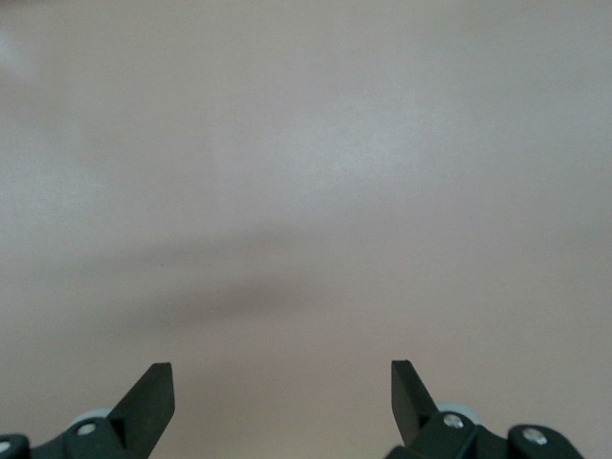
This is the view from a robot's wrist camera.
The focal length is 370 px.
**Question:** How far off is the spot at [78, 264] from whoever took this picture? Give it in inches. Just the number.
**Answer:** 24.1

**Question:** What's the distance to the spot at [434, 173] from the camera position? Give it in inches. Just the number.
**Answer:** 24.1

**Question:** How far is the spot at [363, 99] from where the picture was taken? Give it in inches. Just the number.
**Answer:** 23.5

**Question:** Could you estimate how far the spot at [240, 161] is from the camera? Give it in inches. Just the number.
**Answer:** 23.7

